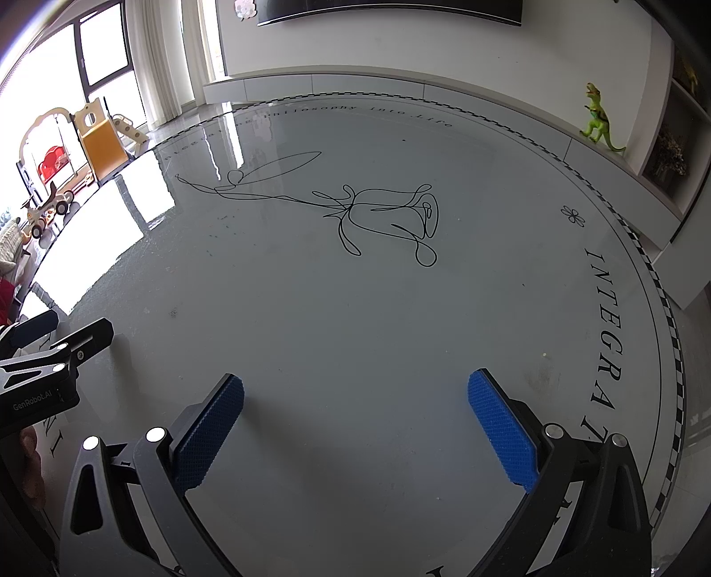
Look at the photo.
Which is closer to the camera if you compare the surface at x=551, y=262 and the surface at x=263, y=468?
I'd say the surface at x=263, y=468.

Which is closer to the camera if you compare the surface at x=247, y=91 and the surface at x=204, y=121?
I'd say the surface at x=204, y=121.

Which is closer to the camera if you compare the surface at x=137, y=371 and the surface at x=264, y=249?
I'd say the surface at x=137, y=371.

How far is the surface at x=475, y=221 from me, looking through this camera? Measure in inches.
That's 7.0 inches.

